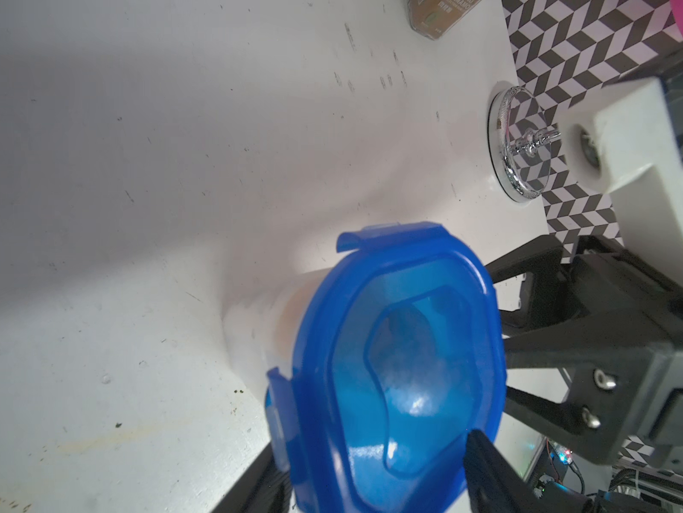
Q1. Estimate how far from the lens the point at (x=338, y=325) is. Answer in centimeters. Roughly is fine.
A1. 7

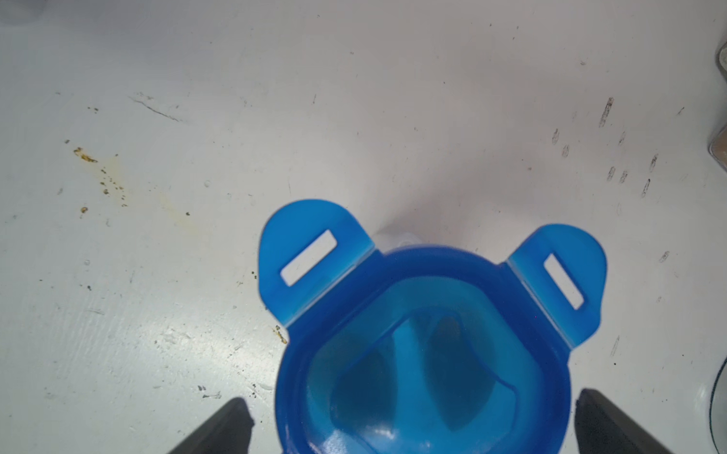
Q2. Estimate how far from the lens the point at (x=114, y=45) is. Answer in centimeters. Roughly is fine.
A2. 23

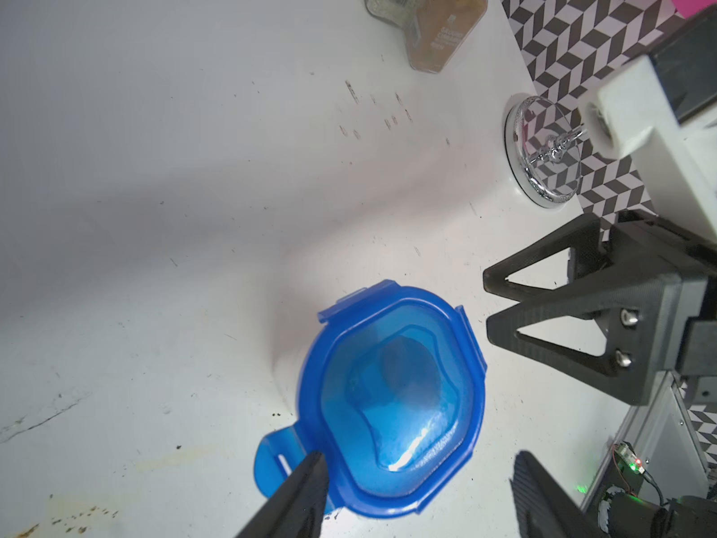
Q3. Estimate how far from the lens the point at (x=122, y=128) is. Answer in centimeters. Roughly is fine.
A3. 24

